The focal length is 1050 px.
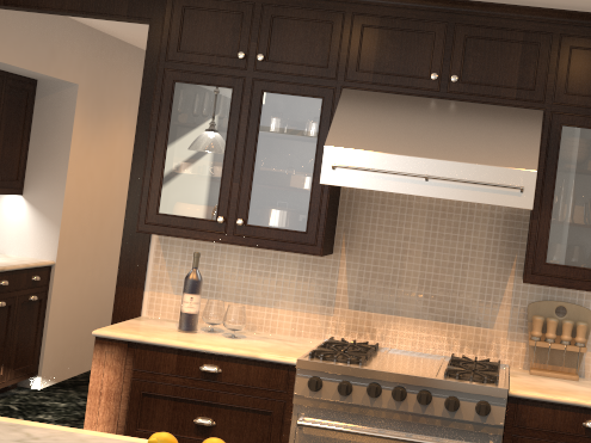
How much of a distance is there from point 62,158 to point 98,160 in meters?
0.53

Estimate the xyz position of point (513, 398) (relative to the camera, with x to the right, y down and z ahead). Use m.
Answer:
(0.93, 0.75, 4.44)

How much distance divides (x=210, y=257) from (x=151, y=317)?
0.42 metres

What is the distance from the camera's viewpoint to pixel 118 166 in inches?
336

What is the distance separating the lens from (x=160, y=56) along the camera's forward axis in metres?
5.06

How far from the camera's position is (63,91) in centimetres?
760

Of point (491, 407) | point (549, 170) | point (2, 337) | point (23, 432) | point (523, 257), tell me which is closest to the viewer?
point (23, 432)

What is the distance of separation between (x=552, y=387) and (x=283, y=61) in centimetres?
193

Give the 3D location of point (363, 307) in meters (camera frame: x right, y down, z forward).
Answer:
(0.34, 0.42, 5.18)

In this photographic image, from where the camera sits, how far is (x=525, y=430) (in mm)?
4430

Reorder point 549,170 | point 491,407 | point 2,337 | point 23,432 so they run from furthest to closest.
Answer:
point 2,337 → point 549,170 → point 491,407 → point 23,432

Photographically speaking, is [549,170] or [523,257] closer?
[549,170]

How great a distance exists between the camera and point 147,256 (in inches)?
212

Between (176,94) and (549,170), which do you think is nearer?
(549,170)

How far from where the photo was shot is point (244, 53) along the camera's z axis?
4.97m

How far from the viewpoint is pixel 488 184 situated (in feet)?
14.5

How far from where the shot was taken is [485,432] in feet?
14.6

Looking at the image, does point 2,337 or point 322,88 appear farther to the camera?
point 2,337

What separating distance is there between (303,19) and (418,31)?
0.54 meters

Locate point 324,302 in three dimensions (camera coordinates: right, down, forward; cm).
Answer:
(14, 40, 522)

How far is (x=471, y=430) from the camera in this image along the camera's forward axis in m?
4.44

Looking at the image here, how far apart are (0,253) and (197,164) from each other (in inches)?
124

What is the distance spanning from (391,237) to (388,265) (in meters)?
0.14
